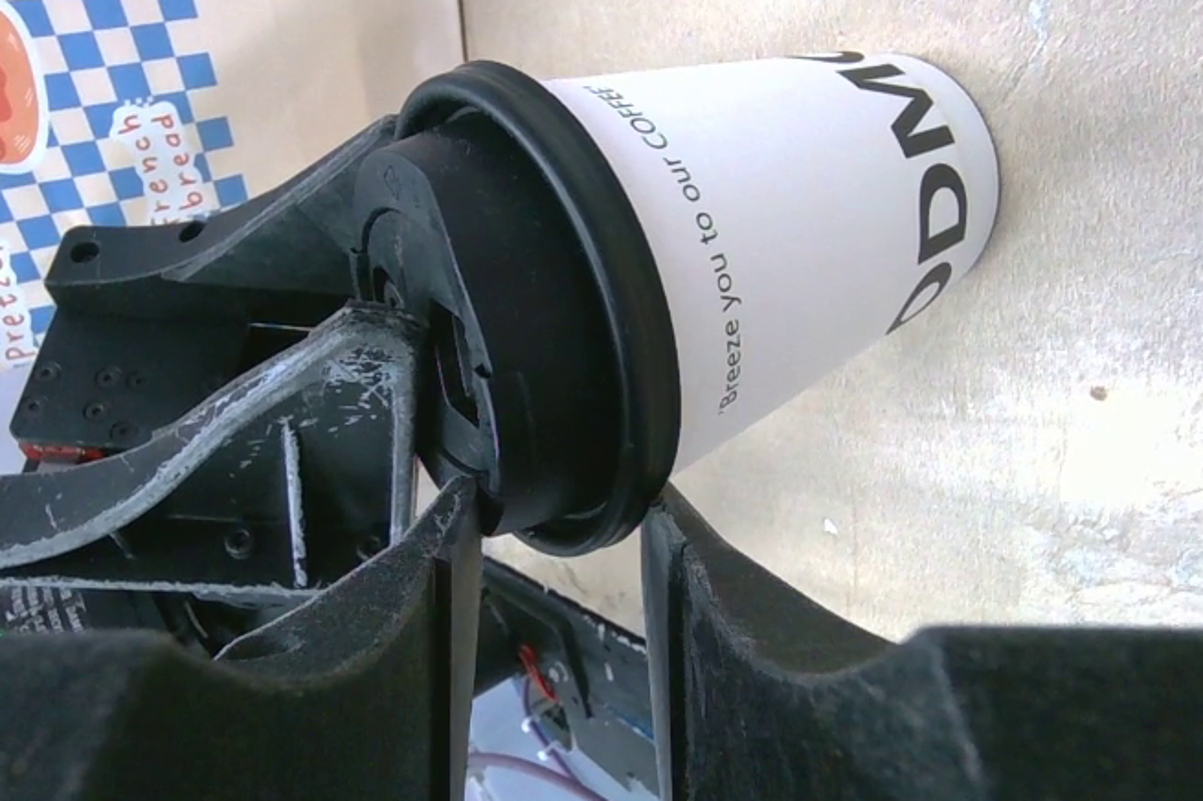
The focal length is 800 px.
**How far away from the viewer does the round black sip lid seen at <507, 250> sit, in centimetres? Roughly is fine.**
12 centimetres.

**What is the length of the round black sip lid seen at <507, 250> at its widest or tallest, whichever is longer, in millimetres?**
79 millimetres.

